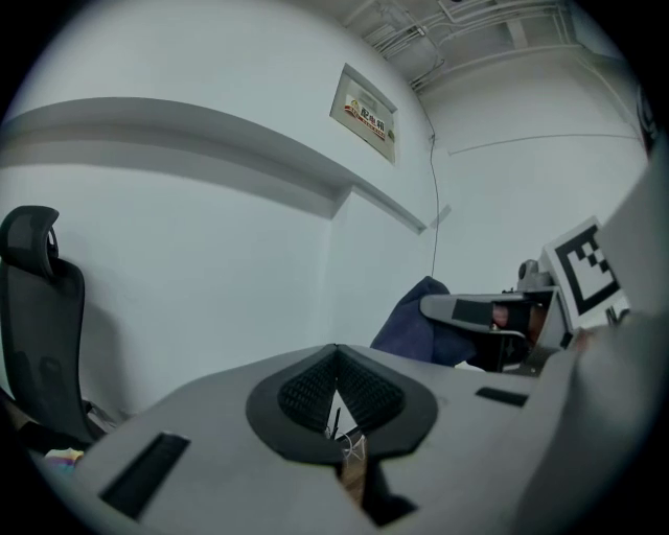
- For this photo, is the spot at (235,239) or the cloth at (413,322) closer to the camera?
- The cloth at (413,322).
- Looking at this photo, what's the depth of the spot at (436,309)? Round it.
- 14 cm.
- In this picture, how far from the camera is the spot at (228,260)? Round it.
- 47 cm.
- Report the depth value at the spot at (440,315). Round it.
- 13 cm.
- In three-dimensional space, how far apart are the spot at (235,239) and the cloth at (413,322)? Round it.
- 55 cm.
- In this image, is the spot at (190,310) over 80 cm away from the camera? (Y/N)
- N.
- How far from the camera would you say the spot at (442,160) is? Round it.
- 91 cm.
- Tell me if the spot at (315,285) is beyond 100 cm from the camera. (Y/N)
- N.
